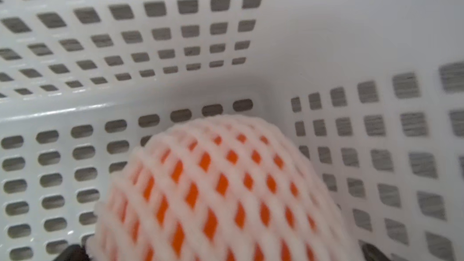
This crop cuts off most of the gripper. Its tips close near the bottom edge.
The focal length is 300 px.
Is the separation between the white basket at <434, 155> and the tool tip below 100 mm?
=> yes
